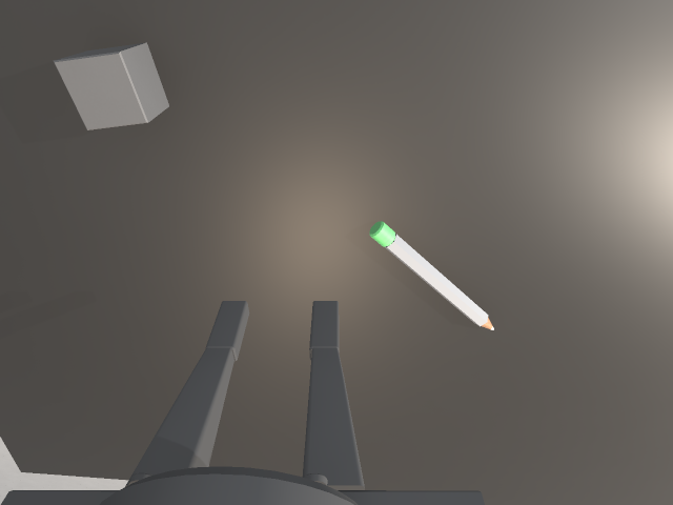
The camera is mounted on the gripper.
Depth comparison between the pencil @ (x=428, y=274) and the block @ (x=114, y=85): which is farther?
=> the pencil
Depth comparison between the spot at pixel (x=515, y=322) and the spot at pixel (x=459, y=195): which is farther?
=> the spot at pixel (x=515, y=322)
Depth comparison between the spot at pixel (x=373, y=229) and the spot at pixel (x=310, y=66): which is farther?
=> the spot at pixel (x=373, y=229)
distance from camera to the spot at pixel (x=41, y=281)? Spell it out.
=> twenty-four centimetres
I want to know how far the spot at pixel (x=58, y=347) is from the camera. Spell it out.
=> twenty-eight centimetres
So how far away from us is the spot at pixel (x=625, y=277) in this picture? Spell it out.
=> twenty-four centimetres
